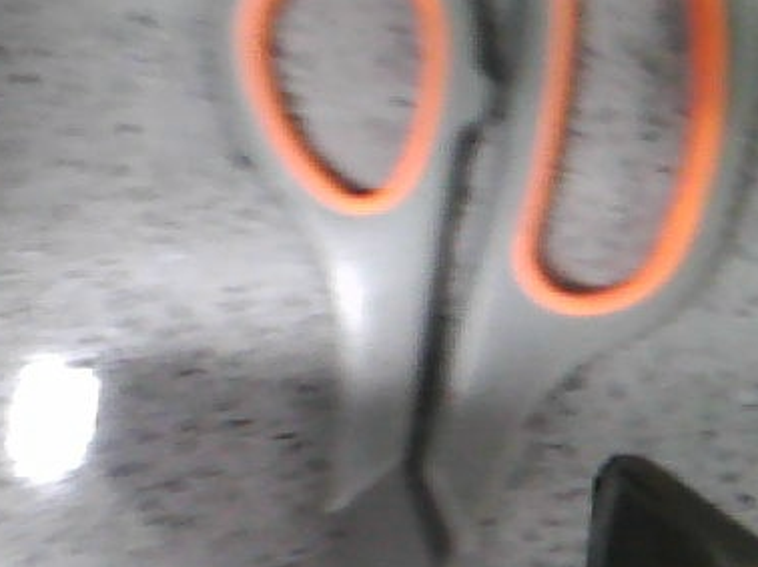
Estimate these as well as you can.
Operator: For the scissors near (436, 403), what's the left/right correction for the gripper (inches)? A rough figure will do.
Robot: Right: 1 in.
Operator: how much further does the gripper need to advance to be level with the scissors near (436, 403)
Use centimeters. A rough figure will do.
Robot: Approx. 4 cm.
